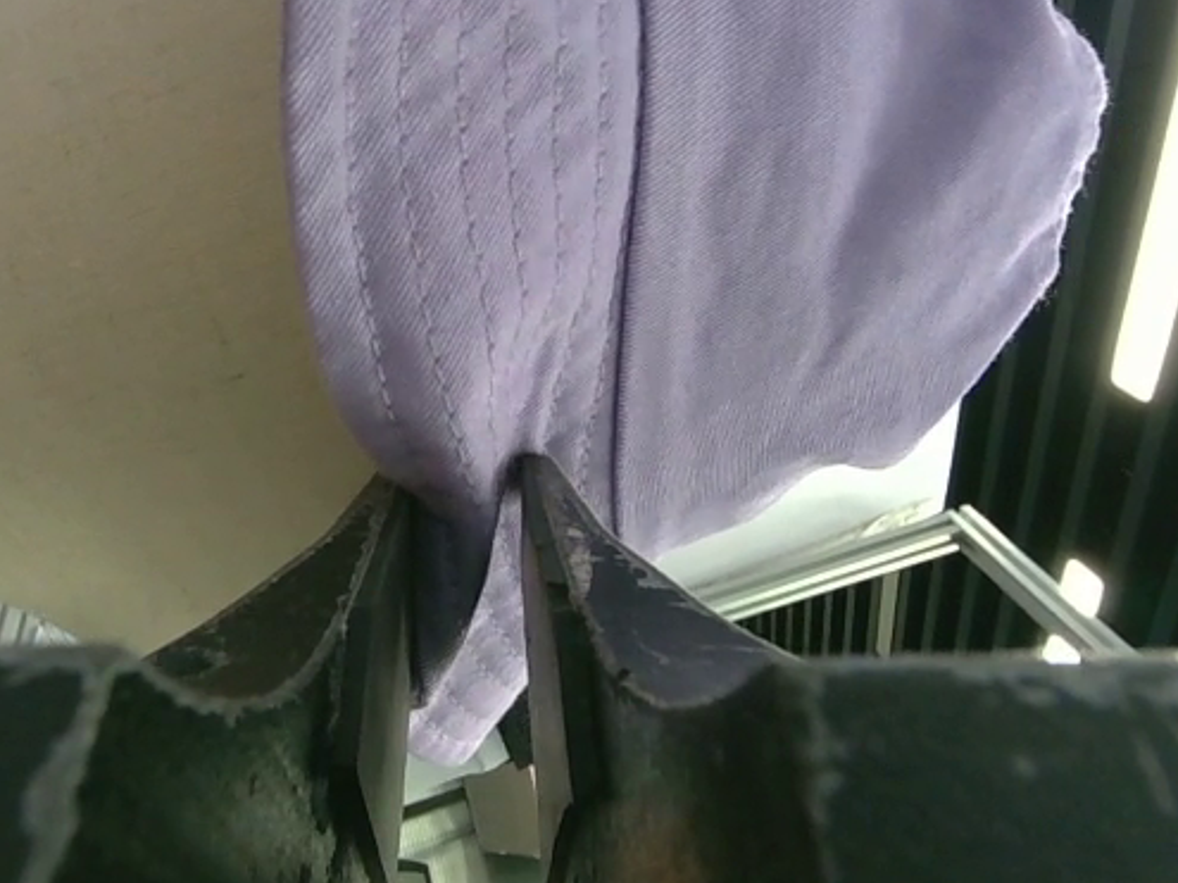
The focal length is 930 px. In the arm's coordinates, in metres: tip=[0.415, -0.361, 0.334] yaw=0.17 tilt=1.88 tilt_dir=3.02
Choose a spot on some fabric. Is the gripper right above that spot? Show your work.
Fabric: pixel (734, 272)
Where the gripper would land: (466, 460)
Offset right in the picture ≈ -0.017 m (as if seen from straight overhead; perspective puts the point's pixel right of the landing spot)
Offset up in the picture ≈ -0.001 m
Picture right, in the arm's axes = (cos(yaw), sin(yaw)) = (cos(0.17), sin(0.17)) = (0.986, 0.169)
Picture up, in the arm's axes = (-sin(yaw), cos(yaw)) = (-0.169, 0.986)
Move = offset right · picture right + offset up · picture up = -0.017 · (0.986, 0.169) + (-0.001) · (-0.169, 0.986) = (-0.017, -0.004) m
Target = tip + move = (0.415, -0.361) + (-0.017, -0.004) = (0.398, -0.365) m
Length of the move = √((-0.017)² + (-0.004)²) = 0.017 m
Lined up (within 0.02 m)? 0.017 < 0.02, so yes
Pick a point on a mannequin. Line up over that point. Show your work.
Mannequin: pixel (67, 217)
Where the gripper would land: (466, 460)
Offset right in the picture ≈ -0.055 m
Offset up in the picture ≈ -0.015 m (as if seen from straight overhead; perspective puts the point's pixel above the landing spot)
Picture right, in the arm's axes = (cos(yaw), sin(yaw)) = (cos(0.17), sin(0.17)) = (0.986, 0.169)
Picture up, in the arm's axes = (-sin(yaw), cos(yaw)) = (-0.169, 0.986)
Move = offset right · picture right + offset up · picture up = -0.055 · (0.986, 0.169) + (-0.015) · (-0.169, 0.986) = (-0.052, -0.024) m
Target = tip + move = (0.415, -0.361) + (-0.052, -0.024) = (0.363, -0.385) m
Length of the move = √((-0.052)² + (-0.024)²) = 0.057 m
Lined up before moving (within 0.02 m)? 0.057 ≥ 0.02, so no
